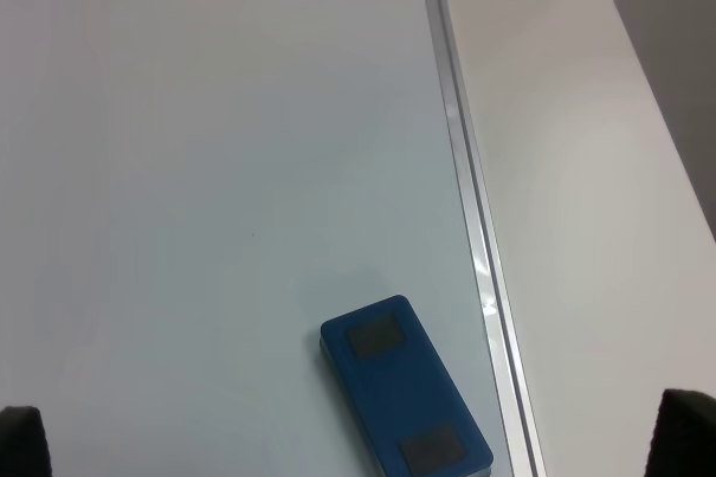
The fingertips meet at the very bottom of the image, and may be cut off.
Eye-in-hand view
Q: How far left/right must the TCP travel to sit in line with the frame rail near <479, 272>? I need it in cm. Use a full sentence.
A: Compared with the fingertips, the frame rail near <479, 272> sits off to the side by 9.8 centimetres to the right.
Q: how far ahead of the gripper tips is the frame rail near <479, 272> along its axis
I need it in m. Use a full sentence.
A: The gripper's remaining advance to be level with the frame rail near <479, 272> is 0.330 metres.
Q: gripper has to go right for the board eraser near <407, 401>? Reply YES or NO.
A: YES.
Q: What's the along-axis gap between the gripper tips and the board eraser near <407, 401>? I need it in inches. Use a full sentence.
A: Along the tool axis, the board eraser near <407, 401> sits beyond the tool tip by 8.9 inches.
